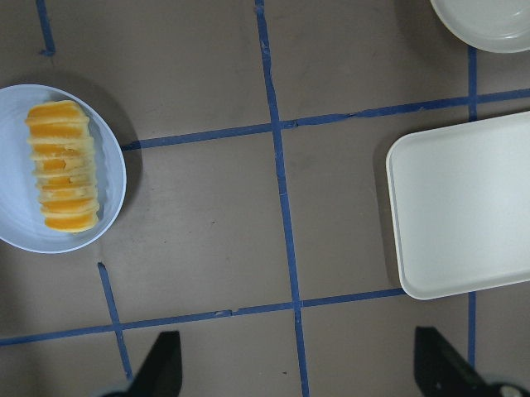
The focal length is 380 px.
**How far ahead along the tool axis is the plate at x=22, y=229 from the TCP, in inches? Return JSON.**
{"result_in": 12.2}

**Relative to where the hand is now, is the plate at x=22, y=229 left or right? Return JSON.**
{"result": "left"}

